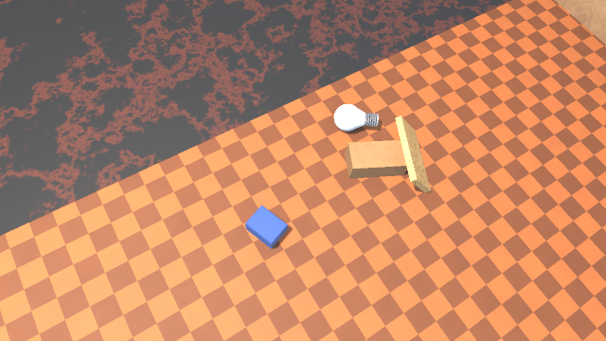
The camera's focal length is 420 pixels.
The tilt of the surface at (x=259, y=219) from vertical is 90 degrees.
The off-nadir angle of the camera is 27 degrees.
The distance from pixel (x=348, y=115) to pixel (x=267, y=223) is 0.252 meters.
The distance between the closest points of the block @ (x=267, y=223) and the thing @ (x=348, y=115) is 0.215 meters.
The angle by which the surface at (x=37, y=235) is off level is 0 degrees.
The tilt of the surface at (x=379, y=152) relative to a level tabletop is 0 degrees.
